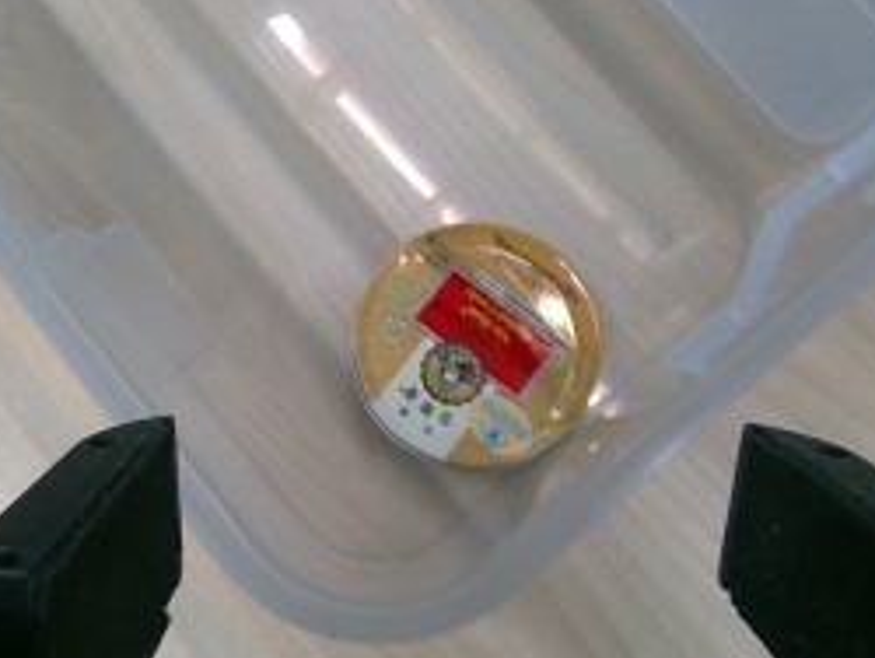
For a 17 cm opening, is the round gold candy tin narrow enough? yes
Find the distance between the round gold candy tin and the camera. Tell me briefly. Depth: 21.4 cm.
